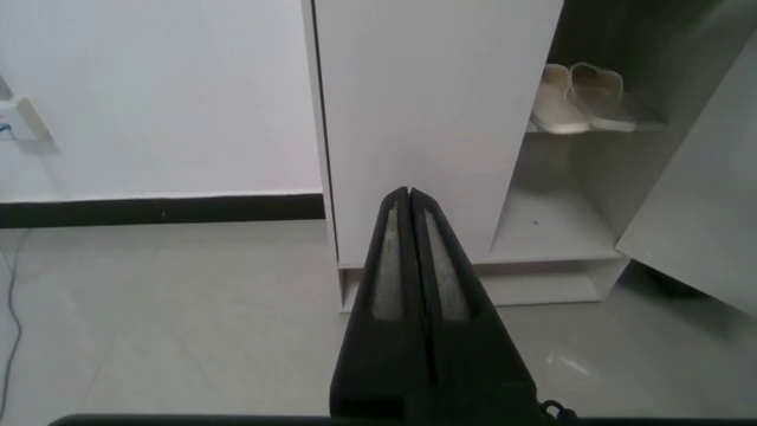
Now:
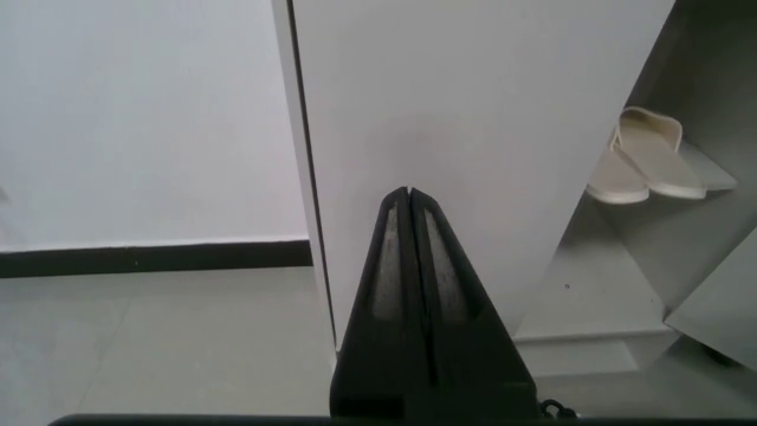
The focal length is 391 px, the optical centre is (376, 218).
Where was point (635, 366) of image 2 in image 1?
[595, 294]
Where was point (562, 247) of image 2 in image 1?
[533, 194]
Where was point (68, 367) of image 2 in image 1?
[109, 296]
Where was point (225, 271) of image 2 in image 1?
[241, 222]
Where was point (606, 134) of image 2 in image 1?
[543, 66]
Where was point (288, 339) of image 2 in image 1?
[297, 275]
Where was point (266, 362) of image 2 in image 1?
[279, 293]
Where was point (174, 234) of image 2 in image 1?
[198, 187]
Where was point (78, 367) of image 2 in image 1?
[118, 296]
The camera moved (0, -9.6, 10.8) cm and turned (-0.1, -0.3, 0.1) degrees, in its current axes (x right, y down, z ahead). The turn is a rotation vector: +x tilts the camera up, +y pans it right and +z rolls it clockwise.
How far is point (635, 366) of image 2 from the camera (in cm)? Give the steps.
Same point in image 1: (595, 294)
Lens distortion: small
Without the rotation = (595, 294) rotated by (0.1, 0.3, -0.1) degrees = (598, 293)
Disparity in y = 293 − 366 = -73 px
Pixels from centre = 293 − 218 = 75 px
Depth = (focal length × move down − pixels from centre × move ahead) / disparity = (391 × (-9.6) − 75 × 10.8) / (-73) = (-3753.6 − 810) / (-73) = -4563.6 / (-73) = 62.5 cm
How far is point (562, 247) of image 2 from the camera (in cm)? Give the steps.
Same point in image 1: (533, 194)
Lens distortion: small
Without the rotation = (533, 194) rotated by (0.1, 0.3, -0.1) degrees = (535, 193)
Disparity in y = 193 − 247 = -54 px
Pixels from centre = 193 − 218 = -25 px
Depth = (focal length × move down − pixels from centre × move ahead) / disparity = (391 × (-9.6) − (-25) × 10.8) / (-54) = (-3753.6 − (-270)) / (-54) = -3483.6 / (-54) = 64.5 cm
